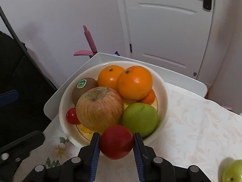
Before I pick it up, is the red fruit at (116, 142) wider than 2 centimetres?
Yes.
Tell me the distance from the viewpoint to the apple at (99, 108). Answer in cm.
About 15.6 centimetres.
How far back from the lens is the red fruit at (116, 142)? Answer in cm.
About 10.5 centimetres.
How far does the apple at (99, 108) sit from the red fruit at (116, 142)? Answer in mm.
About 62 millimetres.
